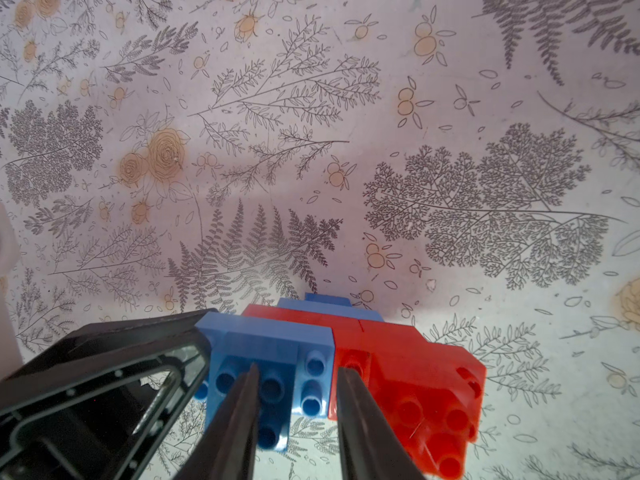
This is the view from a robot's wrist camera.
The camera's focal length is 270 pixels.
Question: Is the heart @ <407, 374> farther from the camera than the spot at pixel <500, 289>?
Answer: No.

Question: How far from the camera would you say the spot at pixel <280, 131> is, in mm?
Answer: 198 millimetres.

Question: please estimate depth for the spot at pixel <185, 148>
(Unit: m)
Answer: 0.22 metres.

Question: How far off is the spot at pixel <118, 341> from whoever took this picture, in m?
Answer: 0.12 metres.

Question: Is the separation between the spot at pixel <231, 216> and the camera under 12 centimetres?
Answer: No.

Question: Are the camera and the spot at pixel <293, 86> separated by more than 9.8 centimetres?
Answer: Yes.

